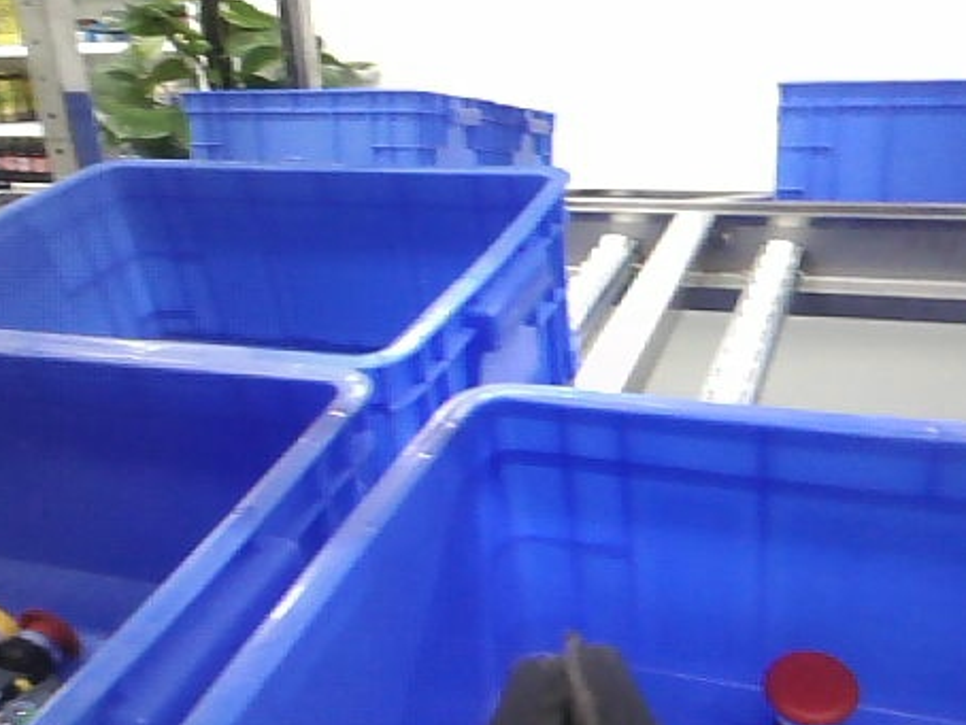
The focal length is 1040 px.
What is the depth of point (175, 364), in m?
0.542
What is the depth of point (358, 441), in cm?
50.7
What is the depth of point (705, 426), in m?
0.460
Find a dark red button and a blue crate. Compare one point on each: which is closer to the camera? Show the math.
Dark red button: pixel (811, 687), depth ≈ 43.1 cm
Blue crate: pixel (958, 141), depth ≈ 135.9 cm
Compare the depths: 43.1 < 135.9
Answer: dark red button
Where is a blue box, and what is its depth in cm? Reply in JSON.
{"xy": [130, 490], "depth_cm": 60.3}
